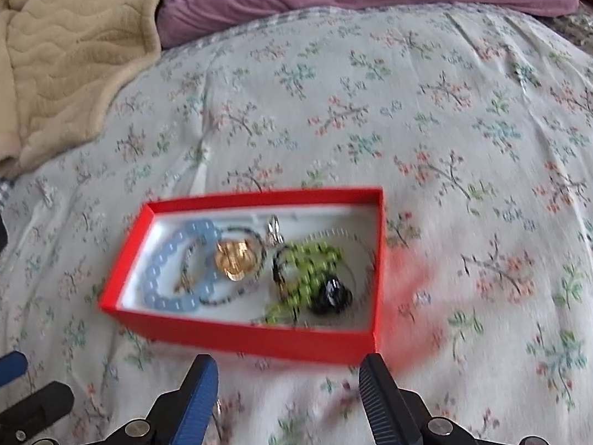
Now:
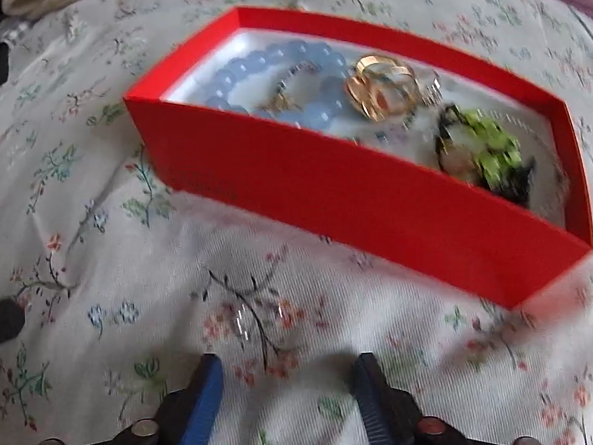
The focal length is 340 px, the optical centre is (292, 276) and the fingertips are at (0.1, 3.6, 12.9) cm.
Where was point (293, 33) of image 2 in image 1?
[188, 212]
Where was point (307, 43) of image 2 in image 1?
[196, 220]
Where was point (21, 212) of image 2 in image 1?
[63, 371]
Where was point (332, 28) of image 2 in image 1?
[209, 202]
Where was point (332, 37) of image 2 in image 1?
[211, 208]
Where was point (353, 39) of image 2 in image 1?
[224, 206]
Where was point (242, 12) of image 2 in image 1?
[152, 206]
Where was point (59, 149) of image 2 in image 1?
[73, 322]
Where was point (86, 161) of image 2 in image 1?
[93, 331]
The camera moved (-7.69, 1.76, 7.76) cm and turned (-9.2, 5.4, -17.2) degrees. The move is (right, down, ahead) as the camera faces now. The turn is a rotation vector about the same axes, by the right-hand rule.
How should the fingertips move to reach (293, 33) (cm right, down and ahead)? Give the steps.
Match in image 1: (188, 212)
Lens distortion: large, but it mostly cancels out here
Corrected for the turn = (188, 212) rotated by (9.2, -5.4, 17.2) degrees = (180, 115)
Disparity in x = 180 - 293 = -113 px
Pixels from centre = 180 - 292 = -112 px
Depth = (focal length * move right - pixels from centre * move ahead) / disparity = (340 * (-7.69) - (-112) * 7.76) / (-113) = (-2614.6 - (-869.12)) / (-113) = -1745.48 / (-113) = 15.4 cm
Right of the camera ~ 0.1 cm
Down from the camera ~ -13.5 cm
From the fingertips = (right, down, depth) - fingertips = (0.1, -13.5, 15.4) - (0.1, 3.6, 12.9) = (0.0, -17.1, 2.5) cm
If I closed now, would that point be between the fingertips? no
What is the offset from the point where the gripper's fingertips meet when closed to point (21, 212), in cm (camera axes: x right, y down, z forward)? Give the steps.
Match in image 1: (63, 371)
Lens distortion: too large to triangulate
Depth by eye ~ 15.3 cm
Right of the camera ~ -16.3 cm
Down from the camera ~ -3.9 cm
From the fingertips = (right, down, depth) - fingertips = (-16.3, -3.9, 15.3) - (0.1, 3.6, 12.9) = (-16.4, -7.5, 2.4) cm
If I closed now, would that point be between the fingertips? no
